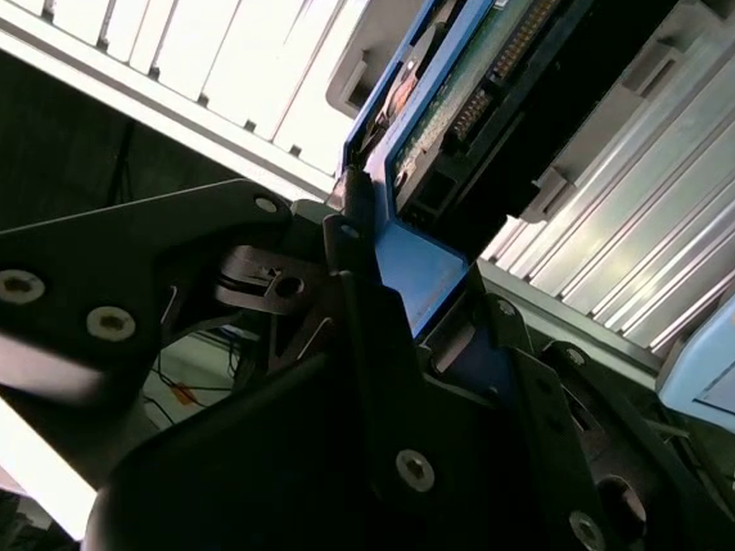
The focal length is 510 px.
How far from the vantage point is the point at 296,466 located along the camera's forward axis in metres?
0.065

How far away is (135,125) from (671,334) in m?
1.182

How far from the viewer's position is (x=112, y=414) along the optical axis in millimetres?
70

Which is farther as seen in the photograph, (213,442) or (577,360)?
(577,360)

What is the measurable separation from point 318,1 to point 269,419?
0.350 m

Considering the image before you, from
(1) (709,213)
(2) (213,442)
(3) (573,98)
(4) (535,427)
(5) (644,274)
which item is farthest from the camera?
(5) (644,274)

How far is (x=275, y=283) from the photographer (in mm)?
107

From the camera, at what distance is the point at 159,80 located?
37.8cm

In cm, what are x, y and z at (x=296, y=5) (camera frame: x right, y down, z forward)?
(-5.0, -18.9, 34.9)

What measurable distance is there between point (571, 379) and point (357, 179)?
0.272ft

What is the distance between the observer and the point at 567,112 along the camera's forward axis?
4.44 inches

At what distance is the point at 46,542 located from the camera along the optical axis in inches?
74.02

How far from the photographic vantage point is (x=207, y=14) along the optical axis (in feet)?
1.159

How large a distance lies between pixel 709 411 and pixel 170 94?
57.4 centimetres

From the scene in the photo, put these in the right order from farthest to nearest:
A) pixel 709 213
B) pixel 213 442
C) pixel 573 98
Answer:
pixel 709 213 → pixel 573 98 → pixel 213 442

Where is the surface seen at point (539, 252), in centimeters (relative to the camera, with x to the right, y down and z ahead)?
(15.3, -2.1, 45.3)

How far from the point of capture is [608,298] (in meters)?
0.479

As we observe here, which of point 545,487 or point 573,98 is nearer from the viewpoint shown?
point 545,487

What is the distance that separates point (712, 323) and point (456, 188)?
0.430 meters

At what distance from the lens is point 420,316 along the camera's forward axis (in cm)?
14.0

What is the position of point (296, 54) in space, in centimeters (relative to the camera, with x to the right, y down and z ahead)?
(-5.2, -16.2, 36.7)

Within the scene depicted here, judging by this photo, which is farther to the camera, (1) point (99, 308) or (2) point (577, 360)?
(2) point (577, 360)

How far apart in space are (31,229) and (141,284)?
1.9cm
